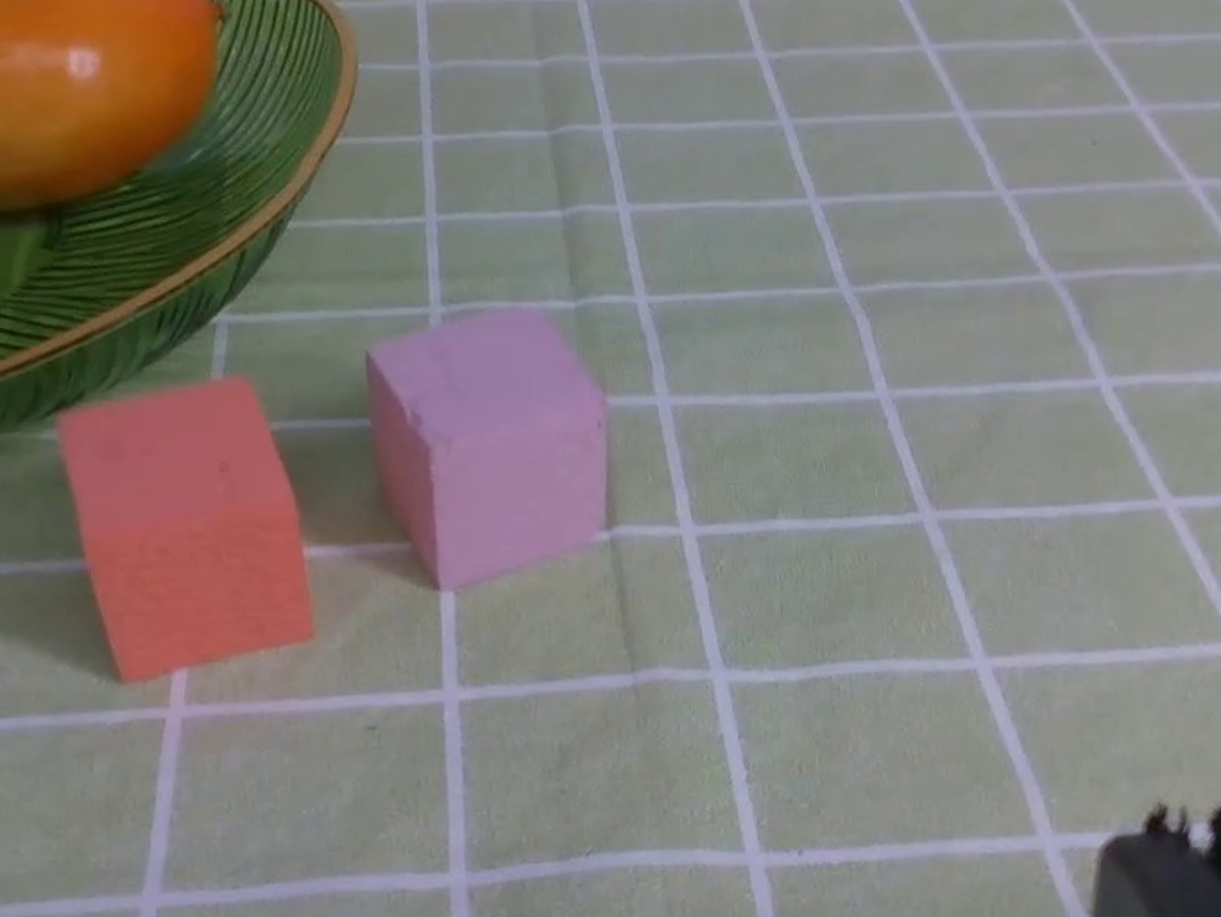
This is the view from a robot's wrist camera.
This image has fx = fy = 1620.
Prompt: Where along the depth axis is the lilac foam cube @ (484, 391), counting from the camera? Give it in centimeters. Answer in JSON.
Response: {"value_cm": 29.4}

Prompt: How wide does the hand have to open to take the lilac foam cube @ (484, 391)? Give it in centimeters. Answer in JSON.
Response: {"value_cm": 4.7}

